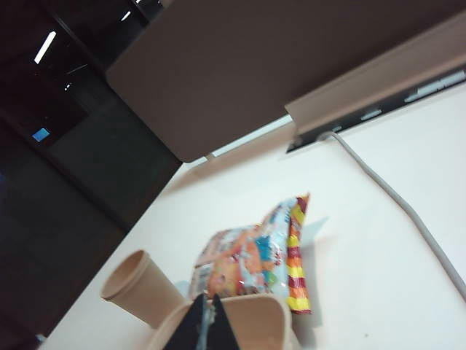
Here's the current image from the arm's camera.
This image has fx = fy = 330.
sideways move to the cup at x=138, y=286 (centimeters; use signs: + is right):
-12.0
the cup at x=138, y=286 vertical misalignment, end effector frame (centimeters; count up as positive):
-25.7
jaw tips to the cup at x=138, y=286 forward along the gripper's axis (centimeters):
21.8
